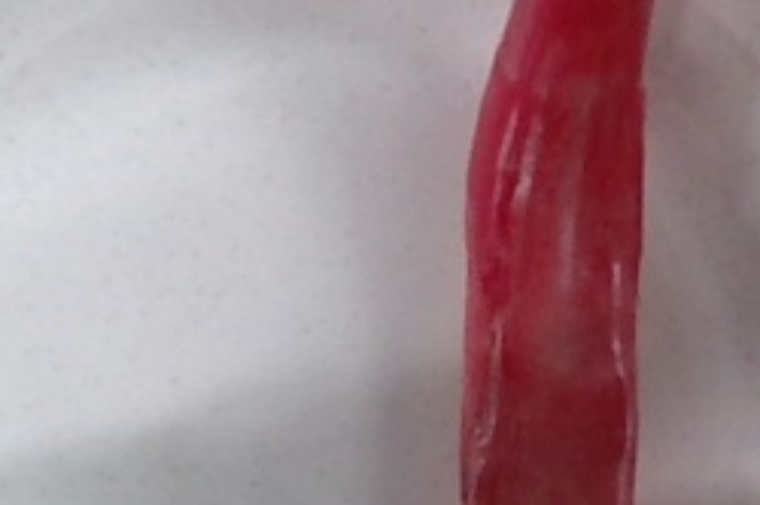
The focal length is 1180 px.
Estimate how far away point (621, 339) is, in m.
0.156
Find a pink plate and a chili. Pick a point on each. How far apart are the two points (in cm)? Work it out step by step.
Pink plate: pixel (1, 327), depth ≈ 17.9 cm
Chili: pixel (563, 327), depth ≈ 15.3 cm
Offset across the image ≈ 8.5 cm
Depth offset = 17.9 − 15.3 = 2.6 cm
Total distance = √(offset across the image² + depth offset²) = √(8.5² + 2.6²) = 8.9 cm
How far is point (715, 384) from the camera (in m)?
0.186
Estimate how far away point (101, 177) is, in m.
0.171
